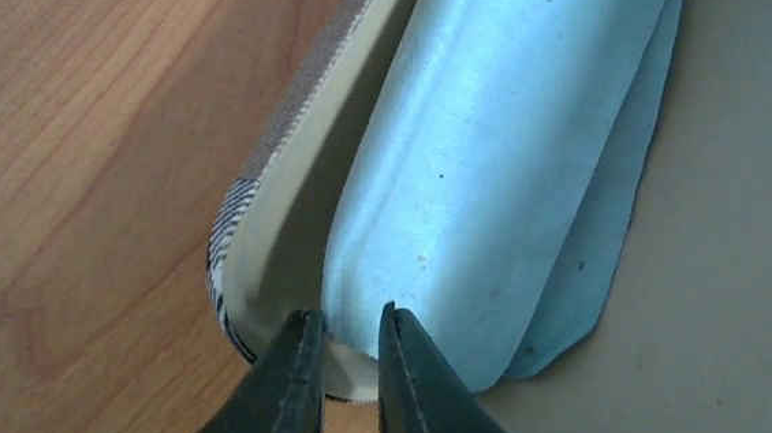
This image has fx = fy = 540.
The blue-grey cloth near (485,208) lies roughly 0.043 m from the fingertips.
